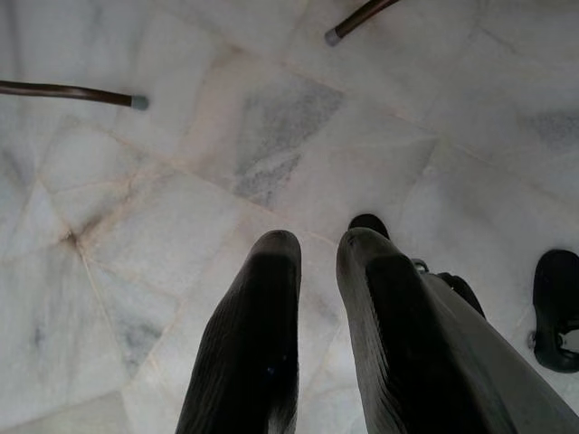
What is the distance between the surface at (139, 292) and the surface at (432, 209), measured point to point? 59.1 cm.
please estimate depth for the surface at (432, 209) 64.5 cm.
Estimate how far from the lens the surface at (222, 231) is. 70.8 cm.
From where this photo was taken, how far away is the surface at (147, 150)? 73.7 cm.
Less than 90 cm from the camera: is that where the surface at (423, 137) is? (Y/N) Y.
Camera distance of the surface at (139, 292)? 73.7 cm.
